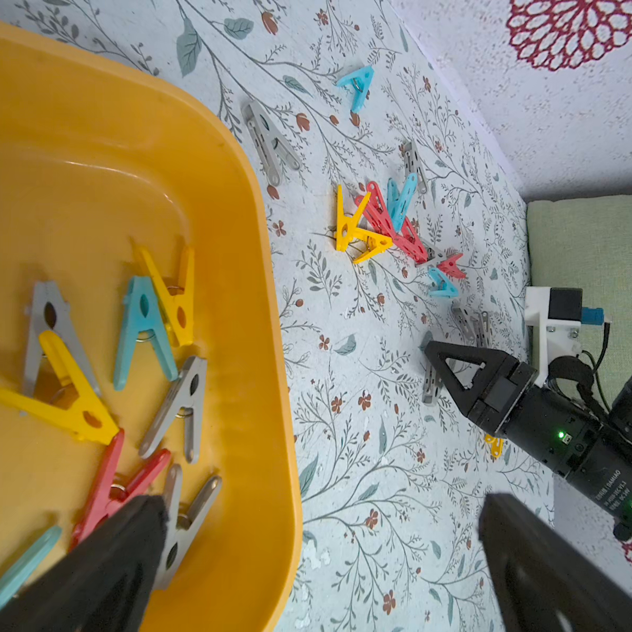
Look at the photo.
how far should the hand go to the side and up or down to be in front of the storage box near 15,137
Answer:
Move 140 millimeters to the left and 83 millimeters up.
Robot self-check: advance 77 millimeters in gripper direction; still short of the storage box near 15,137? Yes or no?
Answer:
Yes.
